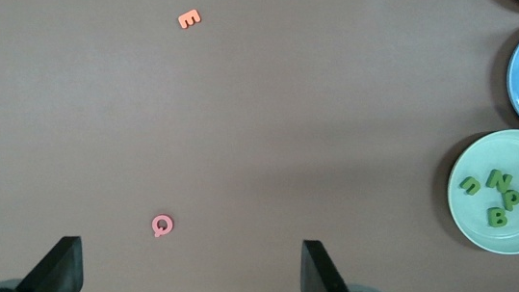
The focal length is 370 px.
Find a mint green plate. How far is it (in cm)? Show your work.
Location: (496, 150)
Endpoints: (484, 137), (484, 249)
Apparent size = 249 - 137 = 112 px
True size ~ 17.8 cm
Depth = focal length * true size / apparent size = 370 * 17.8 / 112 = 58.8 cm
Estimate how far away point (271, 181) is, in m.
0.608
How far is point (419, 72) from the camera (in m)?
0.600
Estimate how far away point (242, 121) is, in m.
0.604
